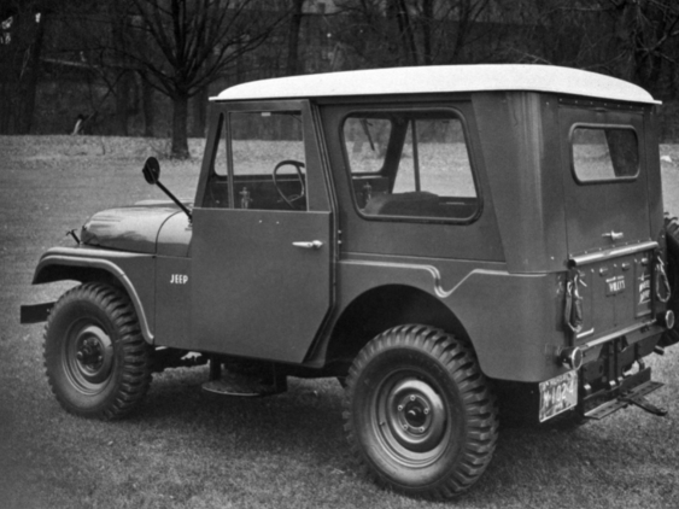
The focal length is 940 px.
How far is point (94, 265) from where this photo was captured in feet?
17.9

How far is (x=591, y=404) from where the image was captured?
179 inches

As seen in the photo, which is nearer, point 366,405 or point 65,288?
point 366,405

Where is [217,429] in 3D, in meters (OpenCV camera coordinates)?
(-0.69, 0.99, 5.35)

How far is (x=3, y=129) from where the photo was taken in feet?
9.39

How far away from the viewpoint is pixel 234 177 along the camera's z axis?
498 cm

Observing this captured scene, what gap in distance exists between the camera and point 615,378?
4.74 m

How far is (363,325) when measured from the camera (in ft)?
15.6

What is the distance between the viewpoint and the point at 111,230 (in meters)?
5.56

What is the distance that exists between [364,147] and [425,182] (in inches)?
14.3

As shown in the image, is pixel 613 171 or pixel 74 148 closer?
pixel 613 171

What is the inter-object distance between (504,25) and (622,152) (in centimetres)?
2298

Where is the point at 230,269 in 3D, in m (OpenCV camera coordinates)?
(-0.56, 0.08, 4.83)

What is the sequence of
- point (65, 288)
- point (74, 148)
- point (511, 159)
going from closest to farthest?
1. point (511, 159)
2. point (65, 288)
3. point (74, 148)

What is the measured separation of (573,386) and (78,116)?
29637mm

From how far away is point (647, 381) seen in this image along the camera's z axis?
5038mm

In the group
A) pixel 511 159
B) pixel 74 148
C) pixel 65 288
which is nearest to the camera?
pixel 511 159

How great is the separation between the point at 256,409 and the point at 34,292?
459 cm

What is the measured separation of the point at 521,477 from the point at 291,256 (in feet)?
5.10

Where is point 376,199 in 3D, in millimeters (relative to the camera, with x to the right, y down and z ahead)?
(181, -266, 4581)

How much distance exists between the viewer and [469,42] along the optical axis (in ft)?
89.6

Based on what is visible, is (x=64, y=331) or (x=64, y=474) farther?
(x=64, y=331)

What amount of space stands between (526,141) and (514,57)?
20.9 m
